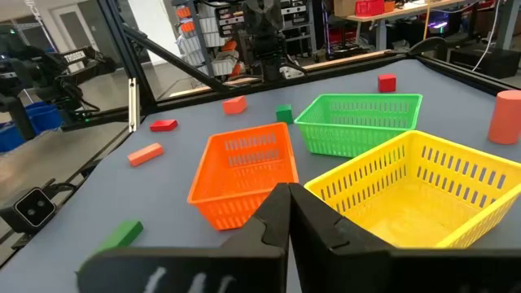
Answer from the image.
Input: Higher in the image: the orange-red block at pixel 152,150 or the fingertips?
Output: The orange-red block at pixel 152,150
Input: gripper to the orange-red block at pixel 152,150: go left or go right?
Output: Left
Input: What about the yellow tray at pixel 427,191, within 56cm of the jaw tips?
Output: Yes
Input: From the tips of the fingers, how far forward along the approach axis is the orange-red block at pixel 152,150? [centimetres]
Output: 35.9cm
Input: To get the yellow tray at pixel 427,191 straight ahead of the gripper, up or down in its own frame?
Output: Down
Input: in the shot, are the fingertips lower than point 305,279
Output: No
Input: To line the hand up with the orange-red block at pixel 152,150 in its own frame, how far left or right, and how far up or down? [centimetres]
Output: Left by 21.5cm / down by 12.2cm
